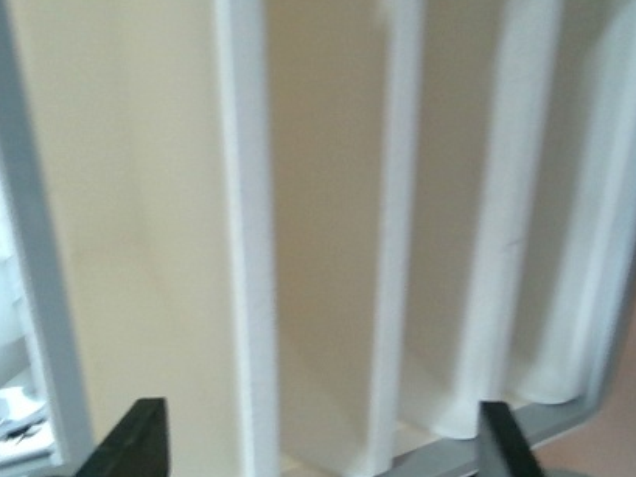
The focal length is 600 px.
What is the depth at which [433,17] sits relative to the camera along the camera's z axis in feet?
0.739

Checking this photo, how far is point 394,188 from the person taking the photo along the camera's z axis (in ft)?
0.773

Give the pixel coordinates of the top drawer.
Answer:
(154, 207)

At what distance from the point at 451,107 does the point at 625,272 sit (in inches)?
5.57

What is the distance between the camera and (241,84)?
0.616 feet

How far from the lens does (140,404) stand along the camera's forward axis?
0.151 metres

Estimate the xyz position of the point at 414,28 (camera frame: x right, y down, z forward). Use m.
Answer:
(0.034, -0.075, 0.209)

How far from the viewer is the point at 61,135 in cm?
23.8

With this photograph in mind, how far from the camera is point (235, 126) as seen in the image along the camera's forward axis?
0.195 m

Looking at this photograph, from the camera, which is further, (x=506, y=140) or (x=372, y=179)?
(x=506, y=140)

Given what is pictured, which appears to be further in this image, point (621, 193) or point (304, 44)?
point (621, 193)

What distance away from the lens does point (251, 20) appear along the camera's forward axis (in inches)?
7.11

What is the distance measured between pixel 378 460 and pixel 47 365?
170 mm

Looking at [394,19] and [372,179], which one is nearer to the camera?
[394,19]

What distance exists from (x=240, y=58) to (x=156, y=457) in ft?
0.376

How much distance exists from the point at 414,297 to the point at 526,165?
0.082 metres

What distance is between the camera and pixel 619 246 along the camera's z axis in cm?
30.4

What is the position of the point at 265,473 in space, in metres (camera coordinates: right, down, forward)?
(-0.022, 0.098, 0.259)
